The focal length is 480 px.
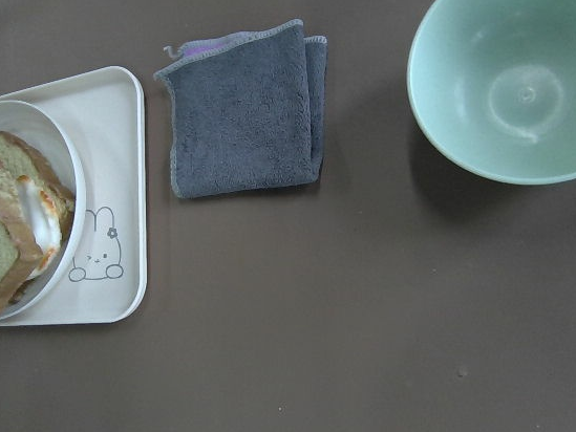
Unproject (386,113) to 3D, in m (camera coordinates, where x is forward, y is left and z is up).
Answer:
(0.346, -0.070, 0.073)

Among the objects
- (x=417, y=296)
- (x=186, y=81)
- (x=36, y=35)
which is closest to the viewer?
(x=417, y=296)

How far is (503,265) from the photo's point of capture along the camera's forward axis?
12.01 inches

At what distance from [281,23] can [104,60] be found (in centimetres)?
17.8

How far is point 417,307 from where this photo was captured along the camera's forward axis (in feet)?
1.055

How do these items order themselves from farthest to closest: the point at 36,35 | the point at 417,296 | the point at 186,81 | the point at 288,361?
1. the point at 36,35
2. the point at 186,81
3. the point at 288,361
4. the point at 417,296

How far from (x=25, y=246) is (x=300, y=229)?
21.3 cm

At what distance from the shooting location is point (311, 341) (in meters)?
0.346

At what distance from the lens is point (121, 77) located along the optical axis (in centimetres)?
43.5

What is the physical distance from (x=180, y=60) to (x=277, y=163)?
12.6 cm

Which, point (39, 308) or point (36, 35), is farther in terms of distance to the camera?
point (36, 35)

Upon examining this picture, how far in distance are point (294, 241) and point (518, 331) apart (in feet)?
0.528

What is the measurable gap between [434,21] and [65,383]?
409 millimetres

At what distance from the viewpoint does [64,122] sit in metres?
0.463

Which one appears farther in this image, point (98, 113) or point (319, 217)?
point (98, 113)

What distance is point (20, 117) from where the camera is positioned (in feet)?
1.574

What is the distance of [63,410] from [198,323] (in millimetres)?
157

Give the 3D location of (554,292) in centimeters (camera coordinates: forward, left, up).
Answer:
(29.2, -16.3, -4.6)

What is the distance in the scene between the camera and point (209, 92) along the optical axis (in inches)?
15.47

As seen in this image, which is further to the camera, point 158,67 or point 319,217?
point 158,67

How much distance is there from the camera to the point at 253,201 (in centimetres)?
37.7

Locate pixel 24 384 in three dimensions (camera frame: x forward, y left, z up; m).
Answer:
(0.444, 0.240, -0.154)

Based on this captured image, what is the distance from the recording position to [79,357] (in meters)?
0.424
